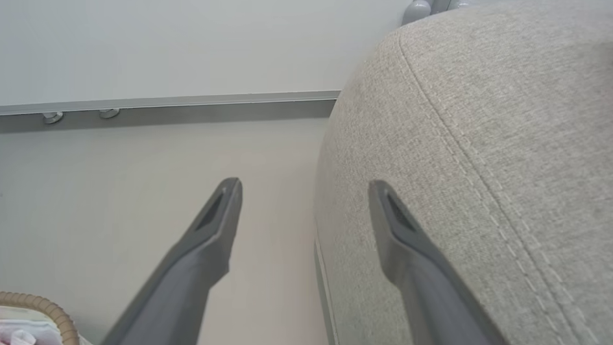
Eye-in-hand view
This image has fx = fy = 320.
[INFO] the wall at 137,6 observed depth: 42.8 centimetres
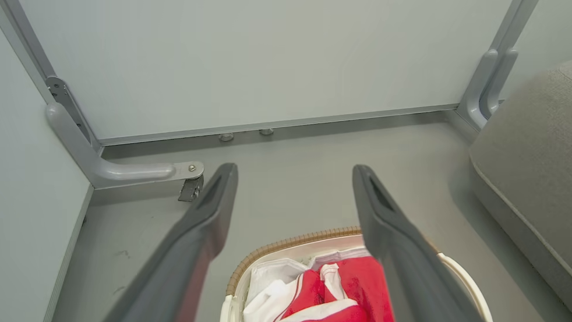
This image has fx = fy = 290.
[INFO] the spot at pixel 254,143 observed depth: 76.8 centimetres
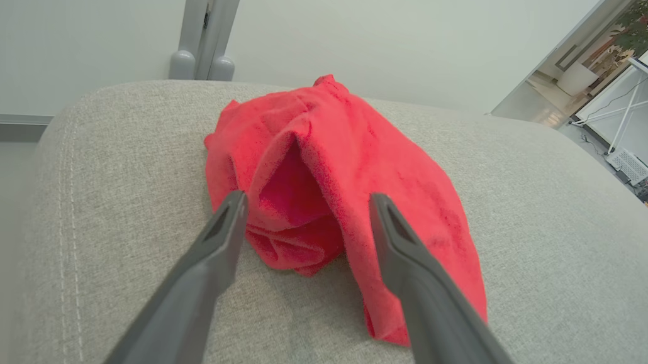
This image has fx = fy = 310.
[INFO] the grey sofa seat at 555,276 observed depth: 29.9 centimetres
